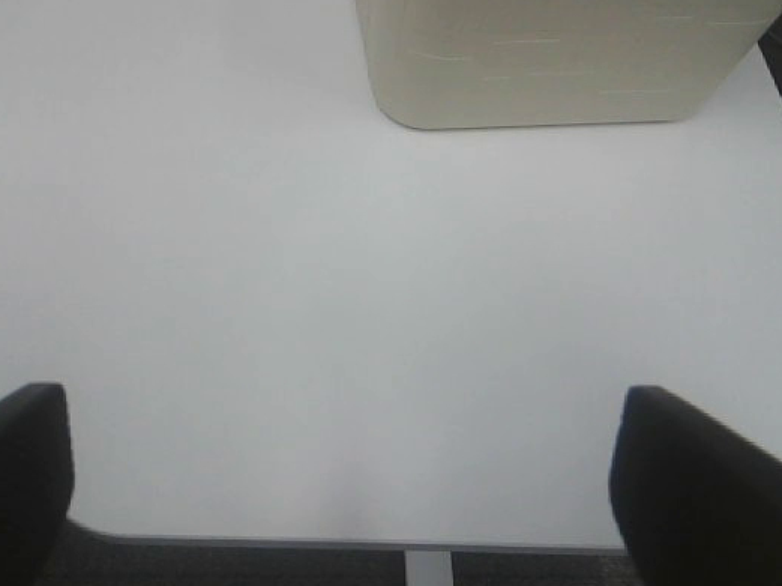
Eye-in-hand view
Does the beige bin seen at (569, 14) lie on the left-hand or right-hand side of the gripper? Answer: right
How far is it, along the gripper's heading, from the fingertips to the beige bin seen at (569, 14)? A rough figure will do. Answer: roughly 11 in
